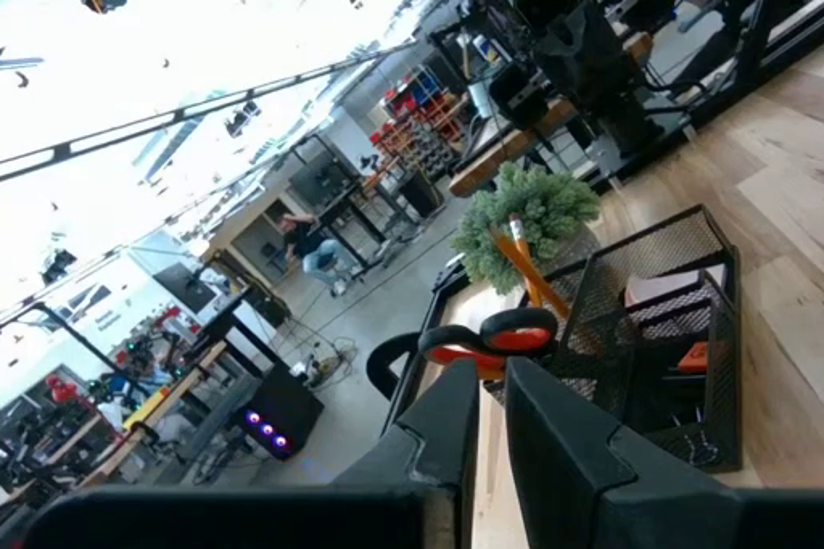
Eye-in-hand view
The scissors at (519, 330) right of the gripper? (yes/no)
Yes.
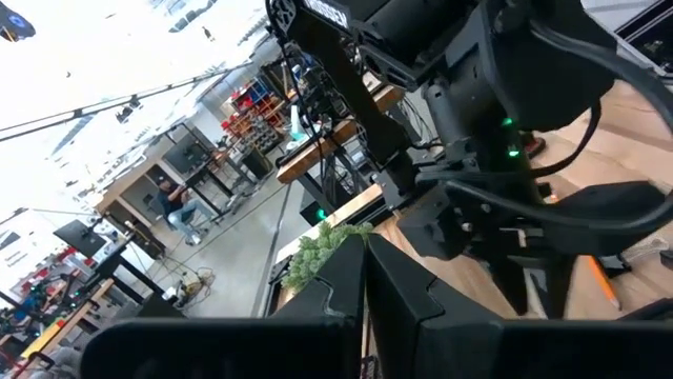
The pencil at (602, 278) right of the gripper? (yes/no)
Yes.
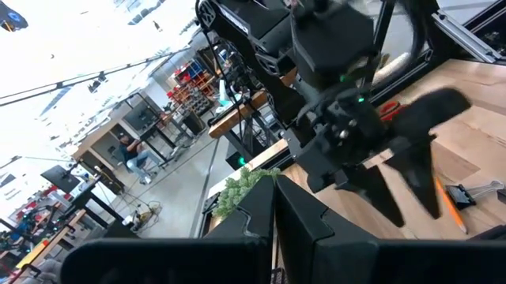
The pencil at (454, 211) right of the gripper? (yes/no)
Yes.
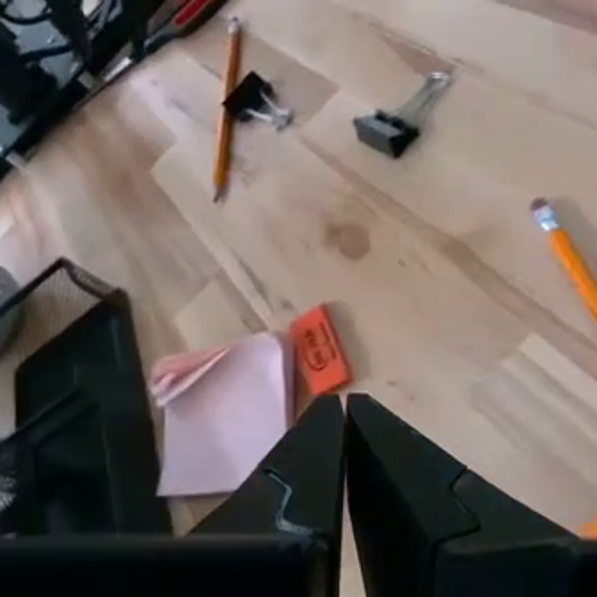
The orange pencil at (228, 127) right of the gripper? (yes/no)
No.
